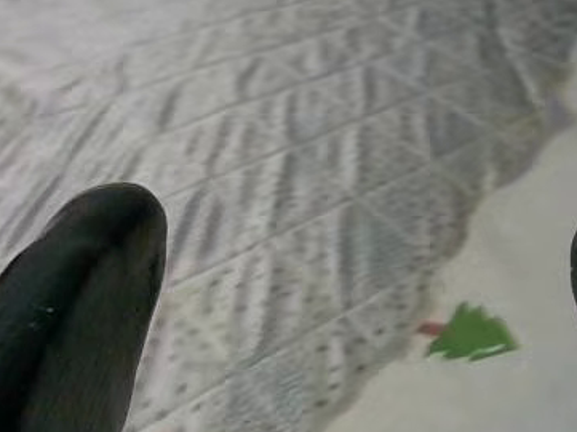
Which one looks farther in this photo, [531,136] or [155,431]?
[531,136]

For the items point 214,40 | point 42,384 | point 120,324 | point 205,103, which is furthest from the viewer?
point 214,40

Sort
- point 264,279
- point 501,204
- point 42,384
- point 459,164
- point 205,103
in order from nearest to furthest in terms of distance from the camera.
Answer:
point 42,384
point 501,204
point 264,279
point 459,164
point 205,103

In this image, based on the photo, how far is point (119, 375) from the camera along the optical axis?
0.088 meters

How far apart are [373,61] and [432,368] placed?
21.22 inches

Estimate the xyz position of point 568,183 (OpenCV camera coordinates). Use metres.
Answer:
(0.177, -0.021, 0.397)

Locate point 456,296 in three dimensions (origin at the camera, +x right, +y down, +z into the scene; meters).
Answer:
(0.096, 0.046, 0.364)

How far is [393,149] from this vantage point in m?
0.662

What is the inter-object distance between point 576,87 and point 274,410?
36.9cm

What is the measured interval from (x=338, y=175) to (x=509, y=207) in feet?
0.806

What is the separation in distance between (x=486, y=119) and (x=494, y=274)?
0.383 meters

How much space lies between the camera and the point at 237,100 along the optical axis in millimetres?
731

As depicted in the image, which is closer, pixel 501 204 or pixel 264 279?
pixel 501 204

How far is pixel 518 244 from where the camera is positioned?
1.227 feet

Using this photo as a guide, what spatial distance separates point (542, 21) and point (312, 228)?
0.533 meters

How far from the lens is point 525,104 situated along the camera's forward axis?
2.381ft

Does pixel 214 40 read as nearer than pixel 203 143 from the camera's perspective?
No

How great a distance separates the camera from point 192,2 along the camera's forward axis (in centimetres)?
92.1

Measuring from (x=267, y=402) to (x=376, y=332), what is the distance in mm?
100

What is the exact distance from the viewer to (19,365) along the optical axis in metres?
0.063

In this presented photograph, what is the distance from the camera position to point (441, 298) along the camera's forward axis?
1.226 feet

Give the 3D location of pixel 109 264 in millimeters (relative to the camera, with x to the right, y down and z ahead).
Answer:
(-22, 6, 80)

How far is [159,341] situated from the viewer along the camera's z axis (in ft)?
1.608
